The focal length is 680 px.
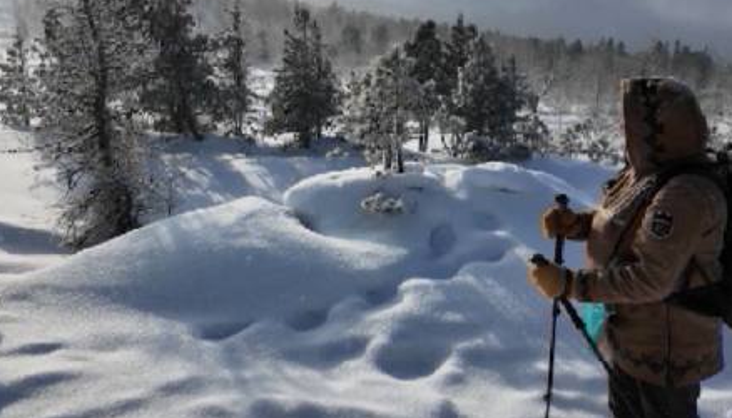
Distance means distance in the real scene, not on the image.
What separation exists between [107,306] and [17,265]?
9.92 m

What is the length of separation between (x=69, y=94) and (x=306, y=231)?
970cm

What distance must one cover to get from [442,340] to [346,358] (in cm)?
103

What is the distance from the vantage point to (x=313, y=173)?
3306 centimetres

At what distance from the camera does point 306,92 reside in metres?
41.4

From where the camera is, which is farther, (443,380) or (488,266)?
(488,266)

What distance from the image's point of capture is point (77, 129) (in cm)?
1627

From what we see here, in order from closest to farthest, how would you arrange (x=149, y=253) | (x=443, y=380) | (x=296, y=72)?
(x=443, y=380)
(x=149, y=253)
(x=296, y=72)

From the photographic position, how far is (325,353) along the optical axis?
6.95 m

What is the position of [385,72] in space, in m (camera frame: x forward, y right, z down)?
(30.04, 0.80, -6.07)

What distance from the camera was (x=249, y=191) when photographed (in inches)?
1113

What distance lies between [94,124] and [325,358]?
11806mm

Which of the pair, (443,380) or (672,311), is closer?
(672,311)

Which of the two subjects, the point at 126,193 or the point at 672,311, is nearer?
the point at 672,311

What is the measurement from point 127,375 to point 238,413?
1.17 meters

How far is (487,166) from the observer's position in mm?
12617

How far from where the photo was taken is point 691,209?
3.23 m

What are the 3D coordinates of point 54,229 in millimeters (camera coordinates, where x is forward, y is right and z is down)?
(18306, -8800, 606)

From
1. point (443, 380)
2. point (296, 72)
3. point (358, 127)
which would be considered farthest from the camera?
point (296, 72)

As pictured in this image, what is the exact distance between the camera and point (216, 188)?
28.0 m

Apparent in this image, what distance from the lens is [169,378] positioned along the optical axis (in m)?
5.94

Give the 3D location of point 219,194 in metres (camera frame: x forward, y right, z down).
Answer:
(26.88, -5.94, -0.58)

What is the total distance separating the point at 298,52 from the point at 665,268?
40297 millimetres
